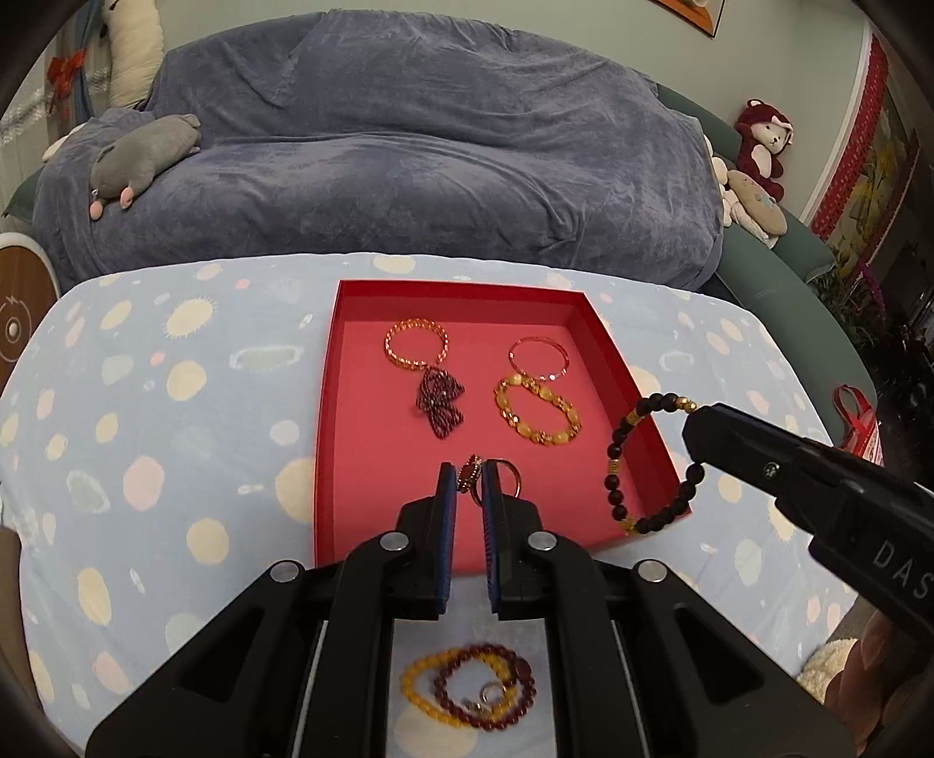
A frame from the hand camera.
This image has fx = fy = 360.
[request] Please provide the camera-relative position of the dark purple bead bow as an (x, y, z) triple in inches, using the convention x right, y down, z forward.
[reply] (-0.9, 0.3, 11.5)
